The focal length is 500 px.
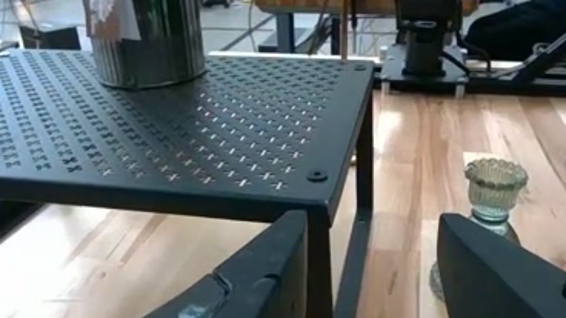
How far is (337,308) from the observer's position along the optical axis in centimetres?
39.4

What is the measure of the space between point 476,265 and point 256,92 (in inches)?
12.09

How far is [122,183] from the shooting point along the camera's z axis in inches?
10.44

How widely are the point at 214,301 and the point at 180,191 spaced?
0.192 meters

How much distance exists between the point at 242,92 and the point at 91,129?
10.8cm

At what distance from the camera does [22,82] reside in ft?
1.375

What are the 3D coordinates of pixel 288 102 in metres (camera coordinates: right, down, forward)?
(0.005, -0.041, 0.358)

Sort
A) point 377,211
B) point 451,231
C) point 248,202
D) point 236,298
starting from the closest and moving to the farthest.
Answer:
point 236,298 < point 451,231 < point 248,202 < point 377,211

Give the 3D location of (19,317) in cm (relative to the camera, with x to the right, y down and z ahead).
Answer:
(-20.3, 12.3, 40.5)

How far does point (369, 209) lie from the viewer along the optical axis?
503 mm

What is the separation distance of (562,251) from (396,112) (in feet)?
1.234

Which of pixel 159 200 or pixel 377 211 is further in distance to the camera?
pixel 377 211

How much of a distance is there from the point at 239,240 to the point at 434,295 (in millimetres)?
195

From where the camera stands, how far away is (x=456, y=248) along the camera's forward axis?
0.298ft

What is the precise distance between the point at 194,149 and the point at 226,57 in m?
0.195

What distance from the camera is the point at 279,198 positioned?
0.244 metres

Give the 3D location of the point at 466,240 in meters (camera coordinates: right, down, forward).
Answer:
(0.033, 0.015, 0.087)

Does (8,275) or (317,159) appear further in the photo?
(8,275)

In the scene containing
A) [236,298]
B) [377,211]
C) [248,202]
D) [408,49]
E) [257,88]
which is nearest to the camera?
[236,298]

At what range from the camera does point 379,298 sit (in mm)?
415

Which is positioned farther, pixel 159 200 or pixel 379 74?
pixel 379 74

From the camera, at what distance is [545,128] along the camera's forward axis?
2.272ft

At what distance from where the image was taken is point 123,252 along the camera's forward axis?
0.486 m
